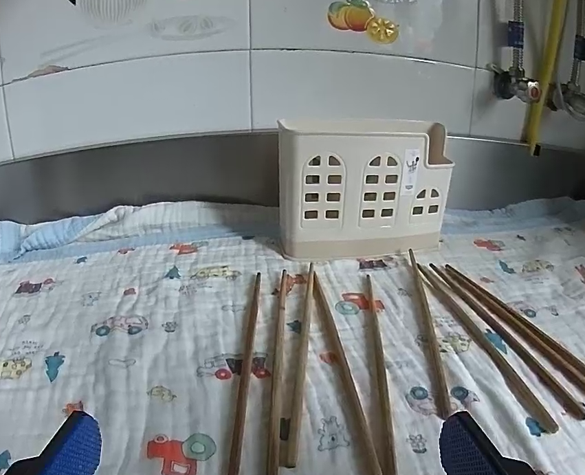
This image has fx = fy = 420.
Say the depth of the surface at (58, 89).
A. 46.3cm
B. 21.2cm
A
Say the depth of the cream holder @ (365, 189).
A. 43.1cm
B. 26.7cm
A
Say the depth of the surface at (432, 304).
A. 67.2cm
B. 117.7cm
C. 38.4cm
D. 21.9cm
C
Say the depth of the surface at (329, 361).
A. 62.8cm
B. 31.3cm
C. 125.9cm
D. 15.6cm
B
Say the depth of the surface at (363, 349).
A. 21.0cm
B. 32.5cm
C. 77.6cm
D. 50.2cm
B
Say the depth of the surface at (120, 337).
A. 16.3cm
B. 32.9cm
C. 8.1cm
B
